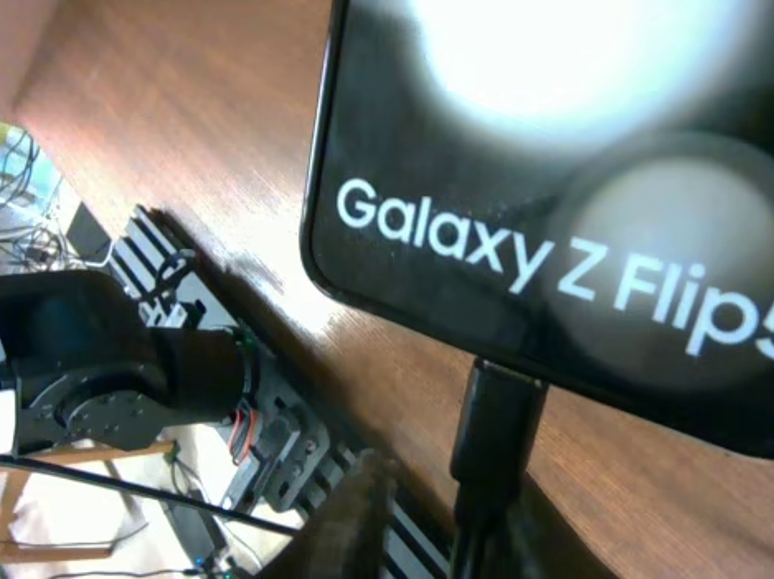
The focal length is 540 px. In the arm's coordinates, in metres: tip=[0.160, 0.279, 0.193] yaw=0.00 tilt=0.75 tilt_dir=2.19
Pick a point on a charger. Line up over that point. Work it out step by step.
Charger: at (495, 429)
Spot straight below the gripper: (635, 409)
Offset right in the image ~ 0.017 m (measured in the arm's xy plane; from this camera angle, the point appears left of the landing spot)
Offset up in the image ~ 0.011 m (measured in the arm's xy plane; from this camera angle, the point appears below the landing spot)
Image right, in the arm's axes = (cos(yaw), sin(yaw)) = (cos(0.00), sin(0.00)) = (1.000, 0.000)
Image up, in the arm's axes = (-sin(yaw), cos(yaw)) = (0.000, 1.000)
Move = offset right * image right + offset up * image up = 0.017 * (1.000, 0.000) + 0.011 * (0.000, 1.000) = (0.017, 0.011) m
Goal = tip + move = (0.160, 0.279) + (0.017, 0.011) = (0.177, 0.290) m
Distance to move = sqrt(0.017**2 + 0.011**2) = 0.02025 m
Lined up already (within 0.02 m)? 0.02025 >= 0.02, so no
